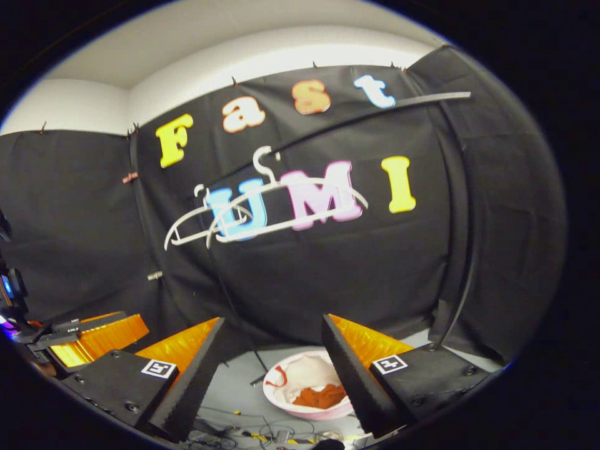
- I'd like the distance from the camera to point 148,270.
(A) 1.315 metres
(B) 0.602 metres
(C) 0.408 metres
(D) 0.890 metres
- D
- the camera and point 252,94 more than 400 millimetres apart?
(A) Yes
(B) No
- A
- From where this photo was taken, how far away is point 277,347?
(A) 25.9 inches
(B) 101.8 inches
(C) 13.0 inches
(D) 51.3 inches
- D
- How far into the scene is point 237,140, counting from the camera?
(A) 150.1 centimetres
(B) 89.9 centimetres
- B
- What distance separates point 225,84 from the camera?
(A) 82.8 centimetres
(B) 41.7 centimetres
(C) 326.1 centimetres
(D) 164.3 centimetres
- A
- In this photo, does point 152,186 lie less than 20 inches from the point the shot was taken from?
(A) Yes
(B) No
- B
